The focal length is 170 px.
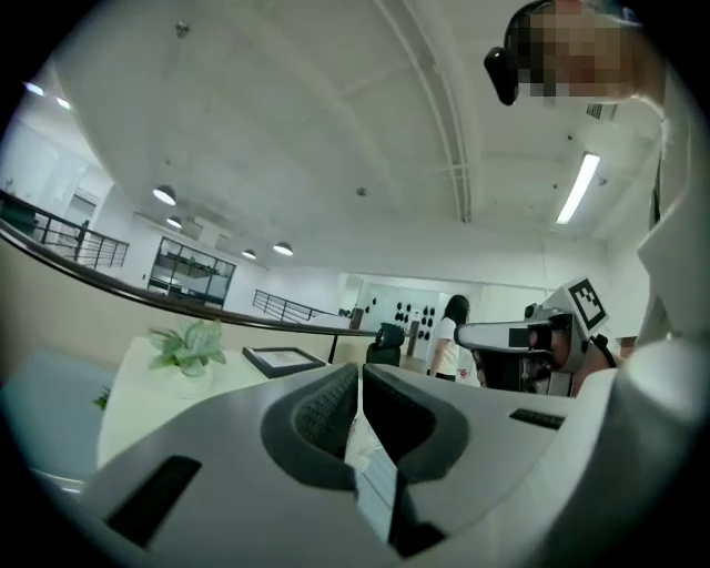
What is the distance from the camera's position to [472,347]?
0.157 meters

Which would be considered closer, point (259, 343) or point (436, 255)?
point (259, 343)

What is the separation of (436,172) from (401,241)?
5.202ft

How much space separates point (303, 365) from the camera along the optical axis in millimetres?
319

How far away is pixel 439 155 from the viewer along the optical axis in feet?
6.552

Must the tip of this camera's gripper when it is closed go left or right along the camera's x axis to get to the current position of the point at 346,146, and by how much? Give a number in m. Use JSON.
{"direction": "left", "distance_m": 0.174}

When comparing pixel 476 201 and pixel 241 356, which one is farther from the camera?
pixel 476 201

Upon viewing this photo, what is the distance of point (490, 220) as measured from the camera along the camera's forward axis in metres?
2.742

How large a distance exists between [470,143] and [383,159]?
4.410 feet

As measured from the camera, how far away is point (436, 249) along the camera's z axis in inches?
124.74

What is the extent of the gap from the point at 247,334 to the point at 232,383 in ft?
1.864

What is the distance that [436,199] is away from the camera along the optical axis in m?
2.868

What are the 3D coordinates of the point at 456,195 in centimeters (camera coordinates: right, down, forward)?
(169.4, -146.7, 243.7)

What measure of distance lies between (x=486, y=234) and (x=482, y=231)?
0.111 metres

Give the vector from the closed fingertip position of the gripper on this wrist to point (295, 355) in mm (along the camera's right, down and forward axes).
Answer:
(-157, 126, 263)

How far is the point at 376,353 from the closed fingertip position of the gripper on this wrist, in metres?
0.985

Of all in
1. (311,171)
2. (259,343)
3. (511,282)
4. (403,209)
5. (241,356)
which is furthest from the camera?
(403,209)

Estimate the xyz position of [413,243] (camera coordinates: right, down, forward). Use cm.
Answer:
(119.6, -81.5, 343.3)

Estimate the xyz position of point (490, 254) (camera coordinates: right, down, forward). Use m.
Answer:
(2.489, -0.503, 2.623)

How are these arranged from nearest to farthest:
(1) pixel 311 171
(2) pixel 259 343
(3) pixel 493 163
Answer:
(2) pixel 259 343
(3) pixel 493 163
(1) pixel 311 171

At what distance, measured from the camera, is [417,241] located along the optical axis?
339.8cm

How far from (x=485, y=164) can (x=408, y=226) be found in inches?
77.38

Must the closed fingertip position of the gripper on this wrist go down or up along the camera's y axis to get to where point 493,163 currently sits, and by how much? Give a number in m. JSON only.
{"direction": "up", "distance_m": 1.750}

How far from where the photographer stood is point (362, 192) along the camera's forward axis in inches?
97.84

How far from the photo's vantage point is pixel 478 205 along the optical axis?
2527mm

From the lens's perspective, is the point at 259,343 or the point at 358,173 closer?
the point at 259,343

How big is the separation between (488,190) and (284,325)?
342.5 cm
